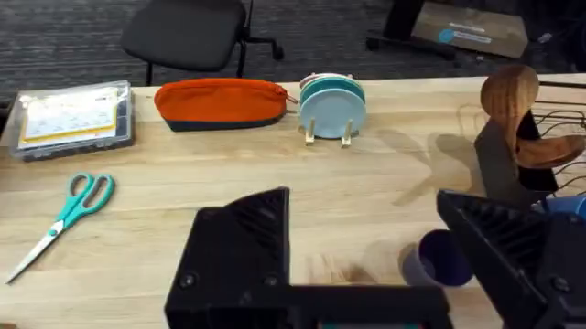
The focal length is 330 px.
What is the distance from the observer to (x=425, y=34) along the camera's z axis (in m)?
1.907

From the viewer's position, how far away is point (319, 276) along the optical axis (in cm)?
52.6

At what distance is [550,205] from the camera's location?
51.1 centimetres

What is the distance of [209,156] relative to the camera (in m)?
0.616

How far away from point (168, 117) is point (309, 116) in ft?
0.847

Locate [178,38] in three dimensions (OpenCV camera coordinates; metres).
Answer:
(-0.425, -0.491, 1.264)

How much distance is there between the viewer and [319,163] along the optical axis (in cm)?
61.4

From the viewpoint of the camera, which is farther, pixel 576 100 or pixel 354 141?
pixel 576 100

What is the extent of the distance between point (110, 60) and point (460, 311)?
198.7 centimetres

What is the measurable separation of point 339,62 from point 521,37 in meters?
0.983

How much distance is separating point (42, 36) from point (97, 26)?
11.77 inches

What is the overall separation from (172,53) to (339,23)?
118.7 centimetres

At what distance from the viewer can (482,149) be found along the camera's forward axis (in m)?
0.577

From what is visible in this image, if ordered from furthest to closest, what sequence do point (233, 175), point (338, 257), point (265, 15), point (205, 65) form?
point (265, 15)
point (205, 65)
point (233, 175)
point (338, 257)

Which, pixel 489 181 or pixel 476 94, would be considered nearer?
pixel 489 181

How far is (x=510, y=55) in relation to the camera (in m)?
1.897

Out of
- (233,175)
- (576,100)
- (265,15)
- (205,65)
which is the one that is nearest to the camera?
(233,175)

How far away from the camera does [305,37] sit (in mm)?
1977

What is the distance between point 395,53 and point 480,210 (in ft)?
6.479

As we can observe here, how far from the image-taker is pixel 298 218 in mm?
566

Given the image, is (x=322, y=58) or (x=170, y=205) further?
(x=322, y=58)

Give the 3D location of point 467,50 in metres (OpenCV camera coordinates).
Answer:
(1.039, -0.690, 1.957)

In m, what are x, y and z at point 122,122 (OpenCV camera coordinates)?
(-0.304, -0.084, 0.604)
